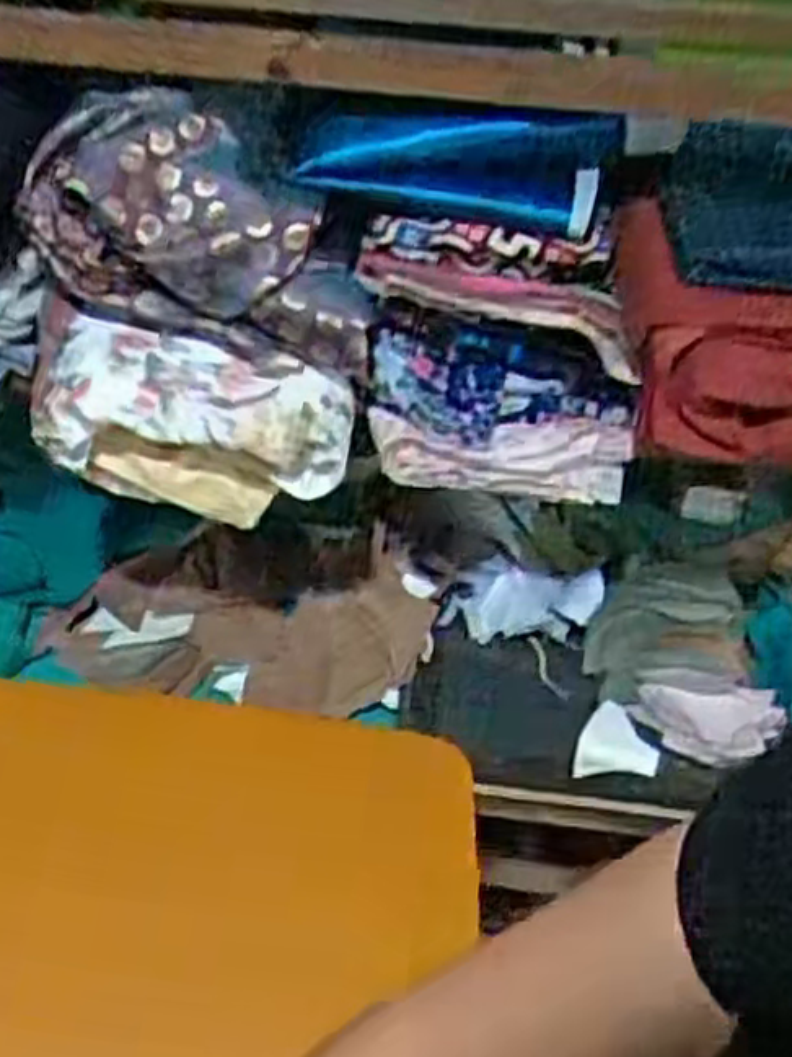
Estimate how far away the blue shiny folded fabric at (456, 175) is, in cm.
73.2
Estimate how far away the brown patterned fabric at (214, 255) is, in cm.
74.2
